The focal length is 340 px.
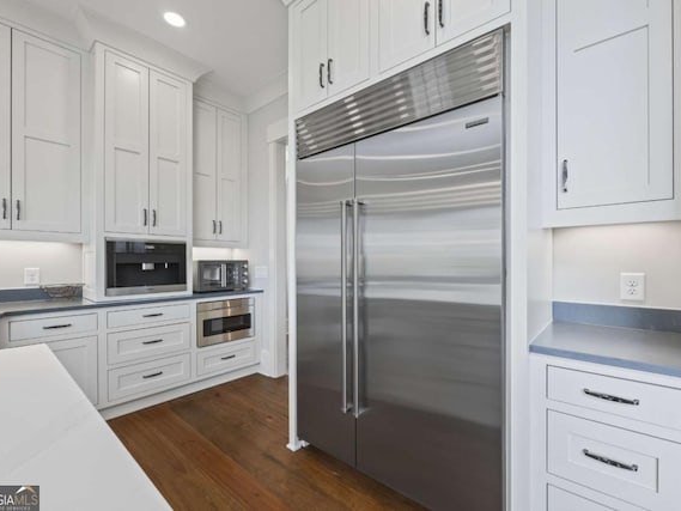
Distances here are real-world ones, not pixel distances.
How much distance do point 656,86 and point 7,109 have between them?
144 inches

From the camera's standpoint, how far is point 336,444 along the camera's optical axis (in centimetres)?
188

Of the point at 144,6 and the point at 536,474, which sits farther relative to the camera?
the point at 144,6

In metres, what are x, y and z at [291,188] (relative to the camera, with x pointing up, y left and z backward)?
(0.43, 0.31, -2.15)

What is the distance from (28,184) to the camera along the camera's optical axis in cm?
244

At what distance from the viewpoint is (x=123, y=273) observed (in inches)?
106

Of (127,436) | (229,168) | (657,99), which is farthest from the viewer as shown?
(229,168)

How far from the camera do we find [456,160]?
136 centimetres

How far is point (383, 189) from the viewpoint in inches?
64.5

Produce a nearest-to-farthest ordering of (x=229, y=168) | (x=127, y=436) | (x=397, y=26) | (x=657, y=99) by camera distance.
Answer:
(x=657, y=99) → (x=397, y=26) → (x=127, y=436) → (x=229, y=168)

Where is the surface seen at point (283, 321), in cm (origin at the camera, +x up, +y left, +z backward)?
(-68, 59, -349)

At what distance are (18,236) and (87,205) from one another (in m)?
0.48

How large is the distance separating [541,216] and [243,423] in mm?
2382

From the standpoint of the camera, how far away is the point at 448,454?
4.62 ft

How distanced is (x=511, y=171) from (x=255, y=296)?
284 cm

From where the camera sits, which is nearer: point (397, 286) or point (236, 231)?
point (397, 286)

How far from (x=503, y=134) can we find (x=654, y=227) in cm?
88

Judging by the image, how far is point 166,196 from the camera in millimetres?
2965

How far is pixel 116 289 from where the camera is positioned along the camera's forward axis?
8.65ft

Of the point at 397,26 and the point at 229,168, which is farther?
the point at 229,168

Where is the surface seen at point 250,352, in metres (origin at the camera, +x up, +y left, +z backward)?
(-1.01, 0.93, -3.51)

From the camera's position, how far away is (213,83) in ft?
11.2

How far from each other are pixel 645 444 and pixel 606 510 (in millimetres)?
270
